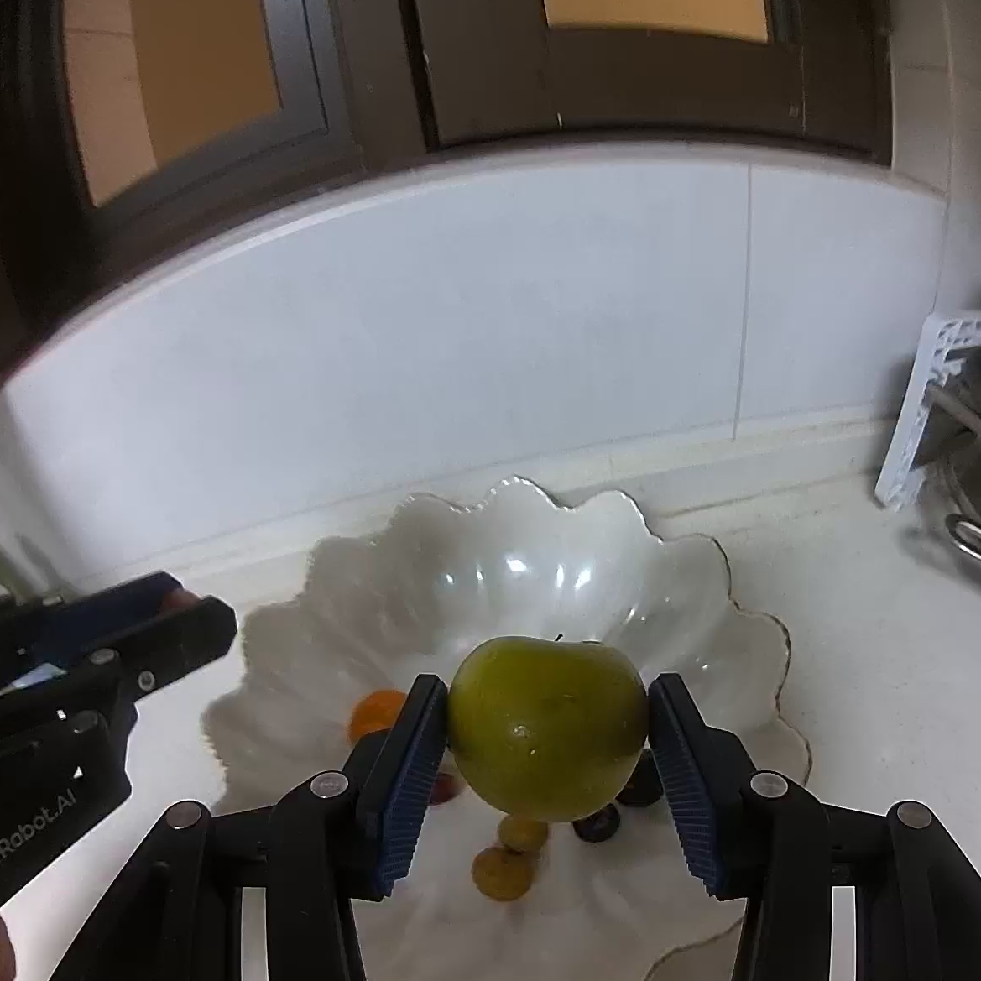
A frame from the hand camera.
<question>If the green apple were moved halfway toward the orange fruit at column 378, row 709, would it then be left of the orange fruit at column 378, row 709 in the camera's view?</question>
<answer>no</answer>
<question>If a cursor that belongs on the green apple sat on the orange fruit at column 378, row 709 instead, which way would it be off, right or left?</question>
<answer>left</answer>
